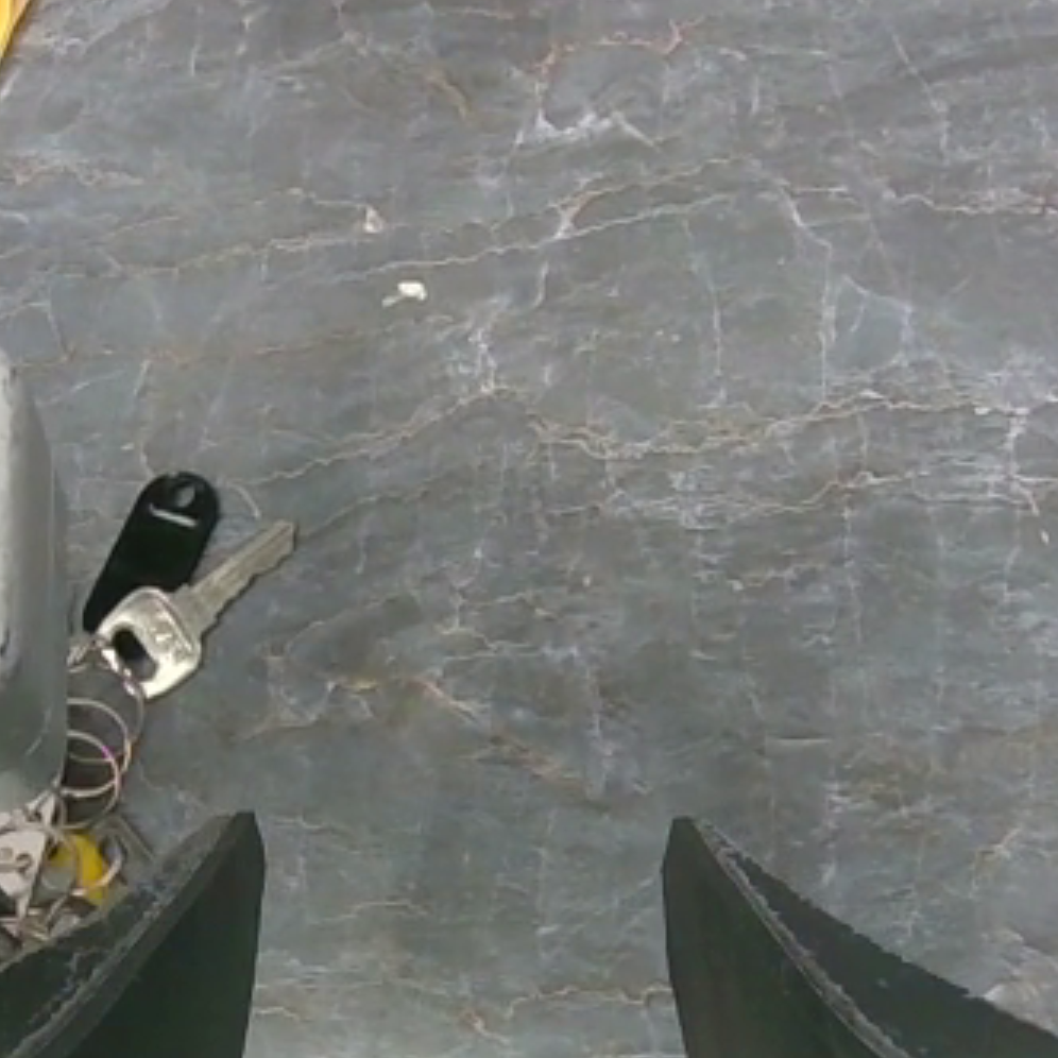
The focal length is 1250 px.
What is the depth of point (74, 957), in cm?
10.1
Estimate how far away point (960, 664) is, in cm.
23.8
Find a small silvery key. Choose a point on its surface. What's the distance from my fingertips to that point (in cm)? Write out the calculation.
Where the fingertips would meet: pixel (462, 846), depth ≈ 14.9 cm
Small silvery key: pixel (154, 623), depth ≈ 28.9 cm
Ahead = object depth − fingertip depth = 28.9 − 14.9 = 14.0 cm
Right of the fingertips ≈ -7.3 cm
Down from the fingertips ≈ -3.2 cm
Straight-line distance = √(ahead² + right² + down²) = √(14.0² + (-7.3)² + (-3.2)²) = 16.1 cm
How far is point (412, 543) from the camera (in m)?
0.280
